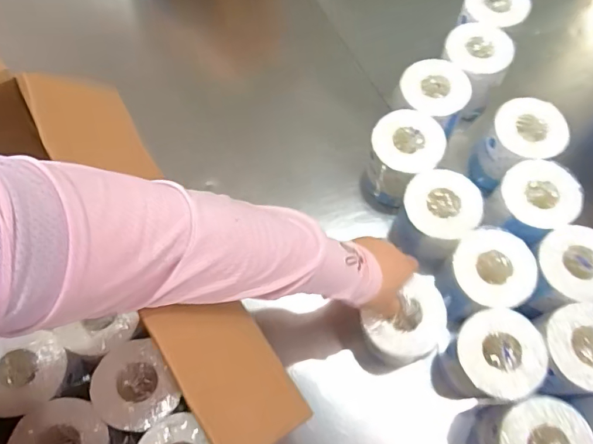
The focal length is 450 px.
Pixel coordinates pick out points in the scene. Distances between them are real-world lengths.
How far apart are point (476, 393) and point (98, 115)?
1.914ft

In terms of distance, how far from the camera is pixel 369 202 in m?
0.71

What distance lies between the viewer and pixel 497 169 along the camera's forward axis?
0.65m

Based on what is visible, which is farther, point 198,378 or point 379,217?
point 379,217

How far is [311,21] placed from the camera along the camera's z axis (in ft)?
3.46

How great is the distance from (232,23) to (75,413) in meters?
0.90

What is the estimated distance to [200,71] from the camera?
1.17 metres

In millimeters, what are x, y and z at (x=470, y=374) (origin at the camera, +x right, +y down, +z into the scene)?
(197, 172, 505)

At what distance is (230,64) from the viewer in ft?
3.78

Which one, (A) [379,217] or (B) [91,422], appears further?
(A) [379,217]

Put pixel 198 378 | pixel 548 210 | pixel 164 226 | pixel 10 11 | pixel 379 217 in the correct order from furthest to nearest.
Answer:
pixel 10 11 → pixel 379 217 → pixel 548 210 → pixel 198 378 → pixel 164 226

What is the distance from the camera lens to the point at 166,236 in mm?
297

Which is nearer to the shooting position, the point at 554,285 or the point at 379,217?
the point at 554,285

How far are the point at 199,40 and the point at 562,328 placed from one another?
99.7 centimetres

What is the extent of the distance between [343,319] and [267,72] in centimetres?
71.3

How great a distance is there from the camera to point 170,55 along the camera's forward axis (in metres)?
1.16

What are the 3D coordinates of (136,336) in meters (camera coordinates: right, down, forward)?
(-0.191, 0.137, 0.545)

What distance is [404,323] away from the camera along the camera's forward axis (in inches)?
20.88

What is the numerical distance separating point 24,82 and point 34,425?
0.35m

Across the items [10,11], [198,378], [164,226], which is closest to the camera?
[164,226]

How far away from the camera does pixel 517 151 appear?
0.62 meters

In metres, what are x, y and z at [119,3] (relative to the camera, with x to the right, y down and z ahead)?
(-0.411, -0.508, 1.082)

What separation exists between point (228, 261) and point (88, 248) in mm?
107
